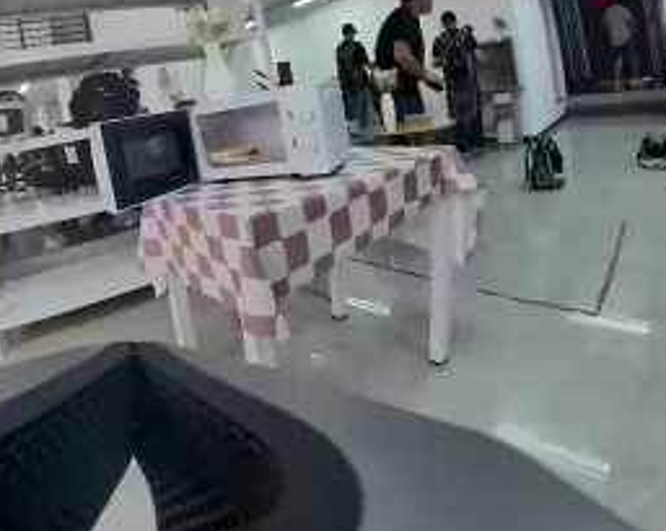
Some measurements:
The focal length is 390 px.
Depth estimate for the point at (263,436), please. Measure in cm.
7.7 centimetres
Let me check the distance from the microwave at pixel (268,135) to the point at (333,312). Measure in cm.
94.4 centimetres
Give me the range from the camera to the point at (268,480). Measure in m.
0.074 metres
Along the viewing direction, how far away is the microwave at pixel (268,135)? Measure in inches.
50.4 inches
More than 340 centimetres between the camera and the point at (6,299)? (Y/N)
N
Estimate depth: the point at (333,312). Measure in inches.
76.5 inches
